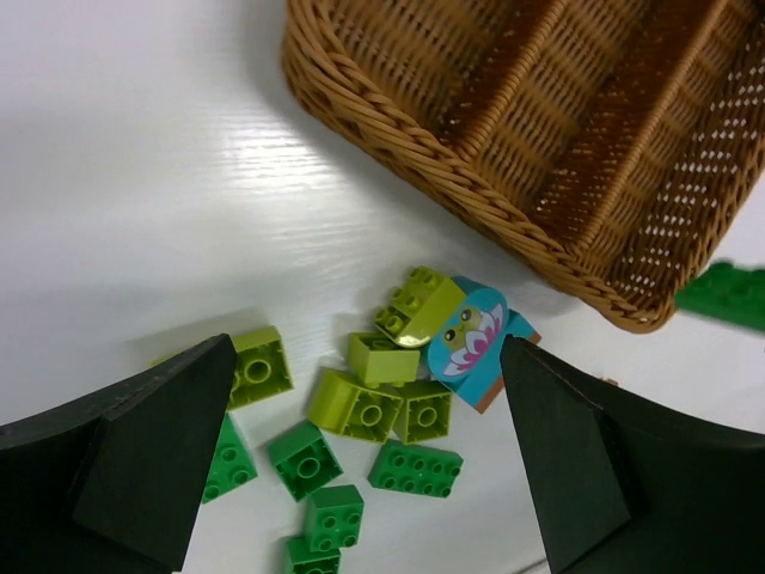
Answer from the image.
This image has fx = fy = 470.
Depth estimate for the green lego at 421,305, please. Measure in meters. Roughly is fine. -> 0.26 meters
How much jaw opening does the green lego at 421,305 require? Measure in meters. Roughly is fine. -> 0.05 meters
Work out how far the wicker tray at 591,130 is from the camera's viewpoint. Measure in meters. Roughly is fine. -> 0.29 meters
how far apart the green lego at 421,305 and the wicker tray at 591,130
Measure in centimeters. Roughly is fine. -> 16 centimeters
